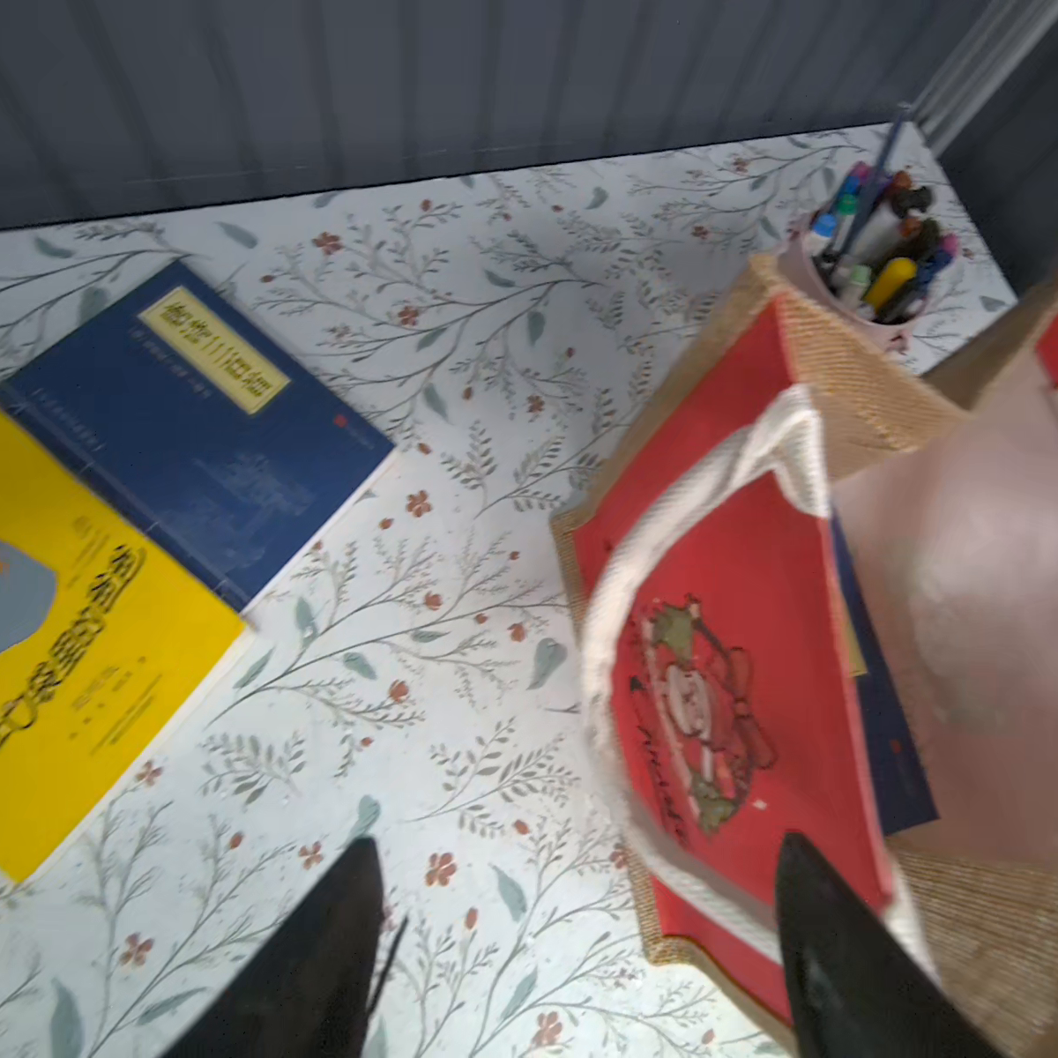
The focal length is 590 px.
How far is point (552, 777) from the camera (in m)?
0.353
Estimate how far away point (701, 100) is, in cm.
50.7
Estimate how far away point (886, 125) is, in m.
0.609
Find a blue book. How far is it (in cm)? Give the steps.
Position in the image: (171, 402)
Edge pixels: (79, 326), (320, 533)
Apparent size = sqrt((320 - 79)**2 + (533 - 326)**2) = 318 px
Physical size ~ 18.9 cm
Distance from the camera = focal length * physical size / apparent size = 590 * 18.9 / 318 = 35.1 cm
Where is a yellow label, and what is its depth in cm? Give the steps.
Position in the image: (182, 321)
Edge pixels: (158, 300), (271, 399)
Apparent size = sqrt((271 - 158)**2 + (399 - 300)**2) = 150 px
Physical size ~ 9.4 cm
Distance from the camera = focal length * physical size / apparent size = 590 * 9.4 / 150 = 37.0 cm
